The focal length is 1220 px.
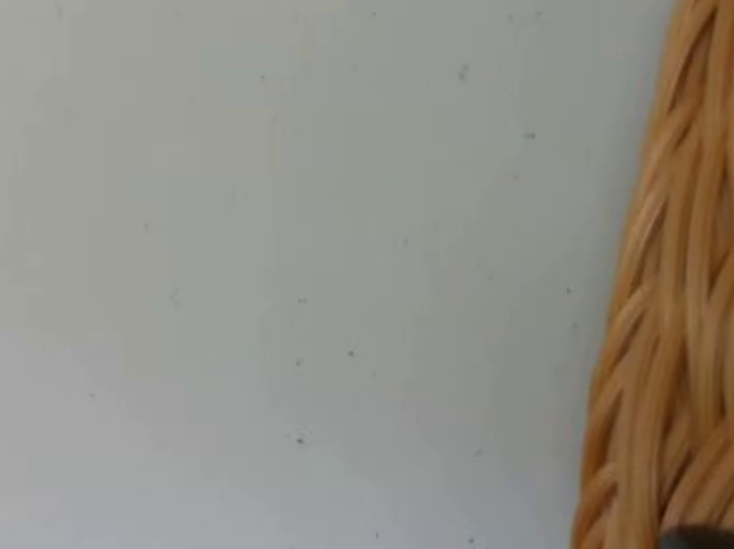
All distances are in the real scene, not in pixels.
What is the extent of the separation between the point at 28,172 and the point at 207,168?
0.030 meters

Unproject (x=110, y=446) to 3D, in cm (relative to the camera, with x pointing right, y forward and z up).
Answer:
(-4.3, 20.5, -2.9)

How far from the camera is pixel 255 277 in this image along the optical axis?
8.41 inches

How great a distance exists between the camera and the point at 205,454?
0.212 meters

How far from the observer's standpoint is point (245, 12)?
0.210m

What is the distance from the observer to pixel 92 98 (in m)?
0.198

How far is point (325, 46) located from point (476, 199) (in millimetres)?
38

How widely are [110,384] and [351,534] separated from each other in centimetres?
5.1

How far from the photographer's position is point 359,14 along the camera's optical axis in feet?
0.714

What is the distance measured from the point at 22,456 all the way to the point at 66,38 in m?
0.068

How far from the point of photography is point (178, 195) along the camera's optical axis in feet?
0.677

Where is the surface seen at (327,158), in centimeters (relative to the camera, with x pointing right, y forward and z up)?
(-0.7, 21.7, 2.1)

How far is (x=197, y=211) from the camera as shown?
208 mm

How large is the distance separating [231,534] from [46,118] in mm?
79

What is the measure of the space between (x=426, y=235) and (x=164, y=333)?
49mm

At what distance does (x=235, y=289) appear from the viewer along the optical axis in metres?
0.212

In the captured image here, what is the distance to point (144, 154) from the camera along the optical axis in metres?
0.203

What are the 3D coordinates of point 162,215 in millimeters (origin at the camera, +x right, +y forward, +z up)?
(-35, 205, 10)
